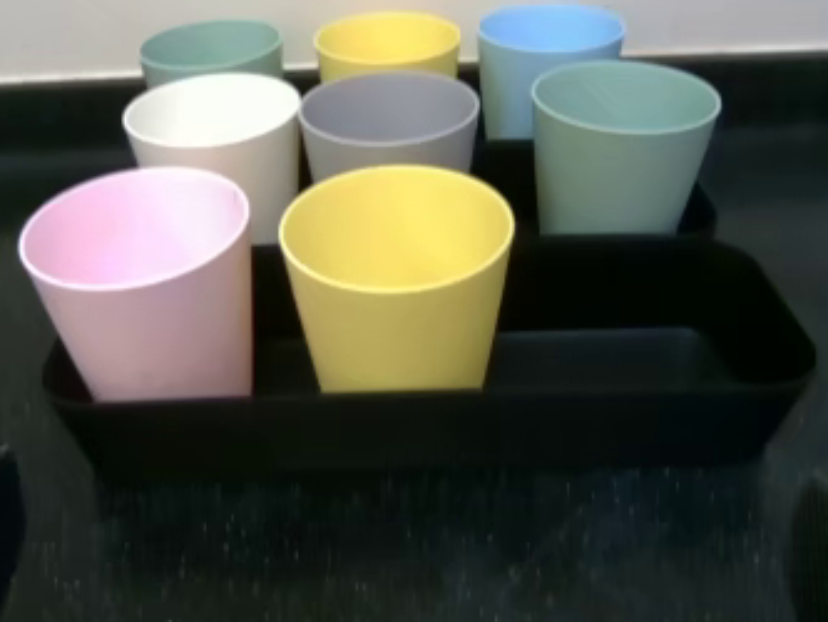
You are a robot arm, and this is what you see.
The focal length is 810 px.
To list the pink cup at (135,240) after the yellow cup at (394,230) when naming things across the image from one edge to the other, which edge, right or left, do you begin at?

Right.

If a gripper meant to grasp the rightmost of the yellow cup at (394,230) or the pink cup at (135,240) in the image slipped onto the other one, which did it end up grasping?

The pink cup.

Pulling the black tray at (655,357) toward the side edge of the photo it's closest to: left or right?

Right.

Is the part of the black tray at (655,357) lost if only the right half of the frame is kept?

No.

